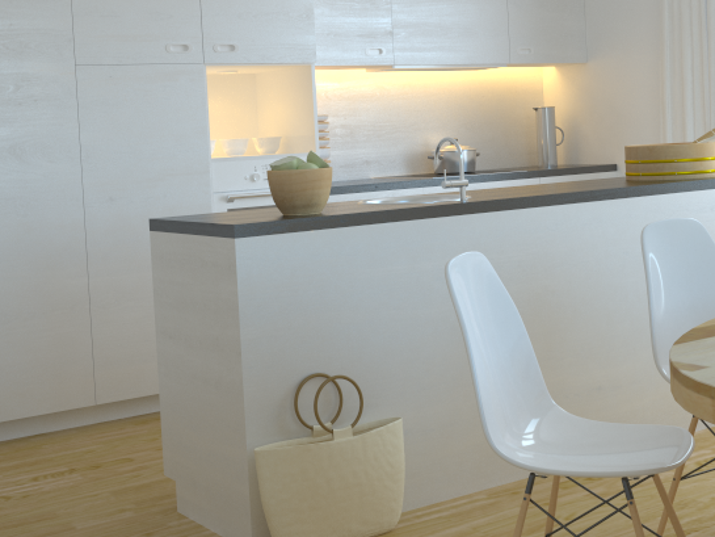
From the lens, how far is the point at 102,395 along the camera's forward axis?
5039mm

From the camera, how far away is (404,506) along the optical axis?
3713mm

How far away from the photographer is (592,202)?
4.09 meters

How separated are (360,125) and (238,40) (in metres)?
1.27

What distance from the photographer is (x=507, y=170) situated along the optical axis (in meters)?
6.65

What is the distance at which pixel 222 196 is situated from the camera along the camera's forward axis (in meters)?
5.31

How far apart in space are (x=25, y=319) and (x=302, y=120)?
1659 mm

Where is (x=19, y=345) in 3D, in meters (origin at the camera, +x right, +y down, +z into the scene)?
(-1.39, 0.32, 4.82)

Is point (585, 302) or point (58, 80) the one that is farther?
point (58, 80)

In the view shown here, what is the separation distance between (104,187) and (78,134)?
25 cm

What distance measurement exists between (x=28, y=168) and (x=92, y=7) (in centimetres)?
74

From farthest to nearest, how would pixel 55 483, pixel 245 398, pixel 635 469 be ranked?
pixel 55 483 → pixel 245 398 → pixel 635 469

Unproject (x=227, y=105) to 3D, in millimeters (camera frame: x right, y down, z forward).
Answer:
(-667, -835, 5916)

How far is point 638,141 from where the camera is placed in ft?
21.4

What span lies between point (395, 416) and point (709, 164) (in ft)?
5.81

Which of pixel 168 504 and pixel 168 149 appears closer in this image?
pixel 168 504

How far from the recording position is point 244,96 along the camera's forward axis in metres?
5.96

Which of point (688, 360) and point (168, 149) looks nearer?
point (688, 360)

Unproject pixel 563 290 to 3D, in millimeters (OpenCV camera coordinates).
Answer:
(714, 75, 4039)

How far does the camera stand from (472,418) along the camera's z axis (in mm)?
3846

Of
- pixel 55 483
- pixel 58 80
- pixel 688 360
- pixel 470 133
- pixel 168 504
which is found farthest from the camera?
pixel 470 133

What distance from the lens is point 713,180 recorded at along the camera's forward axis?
4442 millimetres

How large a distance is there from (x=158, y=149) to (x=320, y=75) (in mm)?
1412
